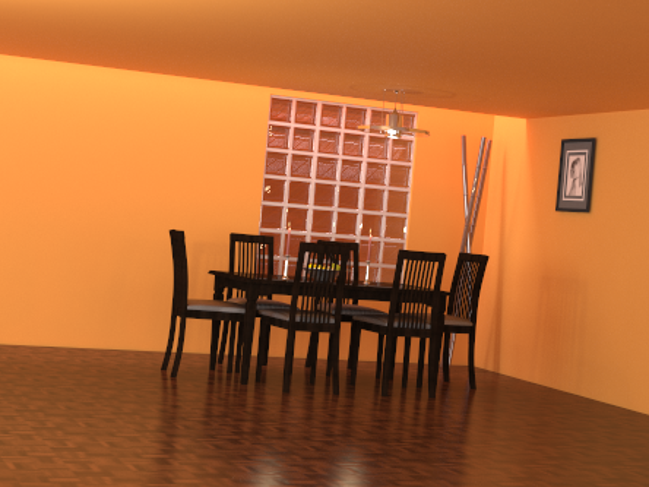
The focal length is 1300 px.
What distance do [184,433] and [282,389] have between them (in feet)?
5.21

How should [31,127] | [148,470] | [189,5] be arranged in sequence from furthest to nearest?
[31,127], [189,5], [148,470]

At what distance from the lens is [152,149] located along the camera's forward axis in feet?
26.8

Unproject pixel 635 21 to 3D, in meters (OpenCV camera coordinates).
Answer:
(1.10, -0.79, 4.63)

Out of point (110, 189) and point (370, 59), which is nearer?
point (370, 59)

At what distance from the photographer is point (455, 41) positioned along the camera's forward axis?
17.9 feet

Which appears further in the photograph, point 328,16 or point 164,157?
point 164,157

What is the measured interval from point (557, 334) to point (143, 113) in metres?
2.95

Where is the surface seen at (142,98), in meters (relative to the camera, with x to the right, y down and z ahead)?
(-1.15, -0.91, 8.13)

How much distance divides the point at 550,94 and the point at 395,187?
6.29 feet

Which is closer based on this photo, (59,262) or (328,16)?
(328,16)

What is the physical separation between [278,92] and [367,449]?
3.68 metres

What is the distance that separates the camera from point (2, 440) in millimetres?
4778

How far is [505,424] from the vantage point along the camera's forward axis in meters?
6.39

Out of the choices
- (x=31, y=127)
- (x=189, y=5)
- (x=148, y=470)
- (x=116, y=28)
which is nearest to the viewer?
(x=148, y=470)

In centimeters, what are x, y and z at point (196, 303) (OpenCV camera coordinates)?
(-70, 33, 709)

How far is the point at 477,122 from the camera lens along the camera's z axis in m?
9.05

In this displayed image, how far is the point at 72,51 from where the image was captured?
6960 mm

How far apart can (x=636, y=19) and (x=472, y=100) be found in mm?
3183

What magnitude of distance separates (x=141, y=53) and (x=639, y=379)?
3313 millimetres

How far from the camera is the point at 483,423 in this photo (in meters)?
6.37

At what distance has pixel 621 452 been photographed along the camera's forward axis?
5.85m

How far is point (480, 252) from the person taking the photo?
29.9ft
